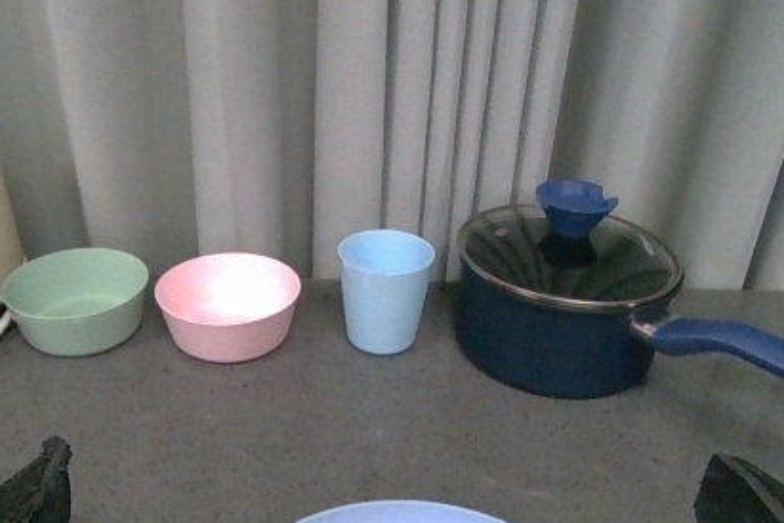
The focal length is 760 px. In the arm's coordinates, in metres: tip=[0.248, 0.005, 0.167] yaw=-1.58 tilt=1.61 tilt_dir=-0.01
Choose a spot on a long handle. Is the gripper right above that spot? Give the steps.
Long handle: pixel (783, 367)
Going straight down, the gripper lands: below the image
Error right in the image ≈ 0.264 m
Error up in the image ≈ 0.305 m
Image right, in the arm's axes = (cos(yaw), sin(yaw)) = (cos(-1.58), sin(-1.58)) = (-0.009, -1.000)
Image up, in the arm's axes = (-sin(yaw), cos(yaw)) = (1.000, -0.009)
Move = error right × image right + error up × image up = 0.264 × (-0.009, -1.000) + 0.305 × (1.000, -0.009) = (0.303, -0.267) m
New position = tip + move = (0.248, 0.005) + (0.303, -0.267) = (0.551, -0.262) m
Length of the move = √(0.303² + (-0.267)²) = 0.404 m
Lined up (within 0.02 m)? 0.404 ≥ 0.02, so no
